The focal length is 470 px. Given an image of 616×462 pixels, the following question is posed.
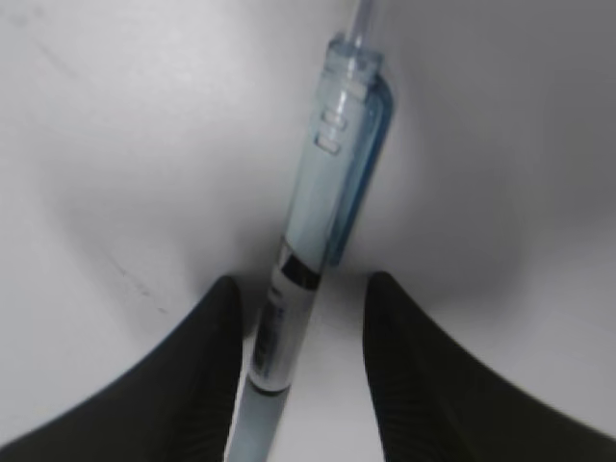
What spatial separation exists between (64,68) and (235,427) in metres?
0.09

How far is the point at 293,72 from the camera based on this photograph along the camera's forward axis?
0.09 meters

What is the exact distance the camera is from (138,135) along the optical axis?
9.5 cm

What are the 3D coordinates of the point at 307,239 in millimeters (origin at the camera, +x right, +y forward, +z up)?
(0, 95, -5)

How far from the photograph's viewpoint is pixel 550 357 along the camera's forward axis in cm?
12.6

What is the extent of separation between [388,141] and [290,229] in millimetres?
27

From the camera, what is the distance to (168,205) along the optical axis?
0.10 m

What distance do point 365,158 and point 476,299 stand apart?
50mm

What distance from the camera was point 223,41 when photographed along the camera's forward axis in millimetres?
88

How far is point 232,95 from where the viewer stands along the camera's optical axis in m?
0.09

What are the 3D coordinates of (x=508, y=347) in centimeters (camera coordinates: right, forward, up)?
(5.2, 12.4, -3.5)

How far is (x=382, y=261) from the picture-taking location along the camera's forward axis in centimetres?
11.1

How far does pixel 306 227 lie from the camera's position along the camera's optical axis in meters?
0.09

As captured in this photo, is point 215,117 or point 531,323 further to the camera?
point 531,323

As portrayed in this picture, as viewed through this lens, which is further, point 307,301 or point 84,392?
point 84,392

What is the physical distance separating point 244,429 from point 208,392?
4.3 cm

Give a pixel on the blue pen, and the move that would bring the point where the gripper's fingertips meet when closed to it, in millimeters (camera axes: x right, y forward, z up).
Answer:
[322, 232], offset (4, -27, 22)
